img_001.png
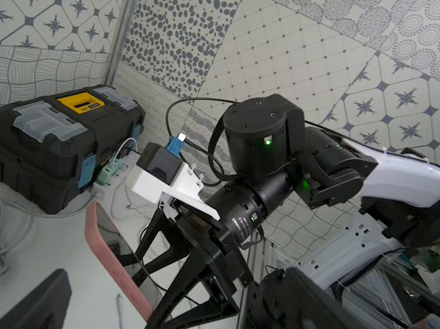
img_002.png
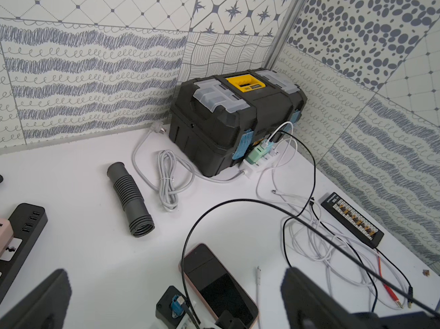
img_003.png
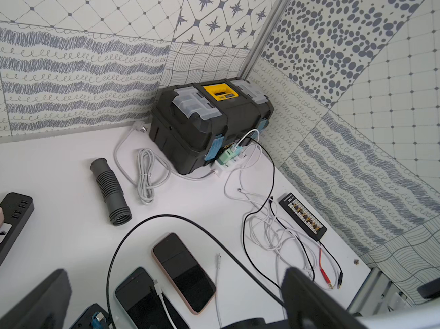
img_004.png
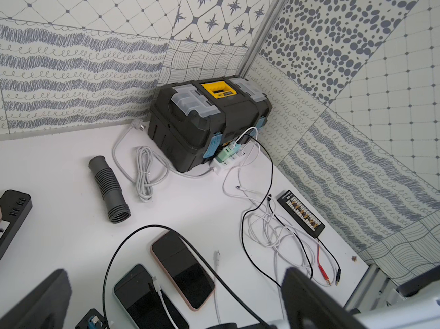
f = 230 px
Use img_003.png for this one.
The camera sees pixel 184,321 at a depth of 0.429 m.
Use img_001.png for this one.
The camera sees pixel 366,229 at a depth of 0.458 m.
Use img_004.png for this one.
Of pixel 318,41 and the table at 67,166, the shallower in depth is the table at 67,166.
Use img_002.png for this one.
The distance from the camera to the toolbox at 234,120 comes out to 0.519 m.
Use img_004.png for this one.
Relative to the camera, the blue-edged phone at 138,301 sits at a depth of 0.404 m.
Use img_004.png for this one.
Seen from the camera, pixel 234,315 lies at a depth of 0.489 m.
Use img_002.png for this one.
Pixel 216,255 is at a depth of 0.476 m.
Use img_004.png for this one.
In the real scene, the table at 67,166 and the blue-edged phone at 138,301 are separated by 0.340 m, point to point.
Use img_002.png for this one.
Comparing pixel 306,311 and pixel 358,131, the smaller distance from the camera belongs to pixel 306,311.
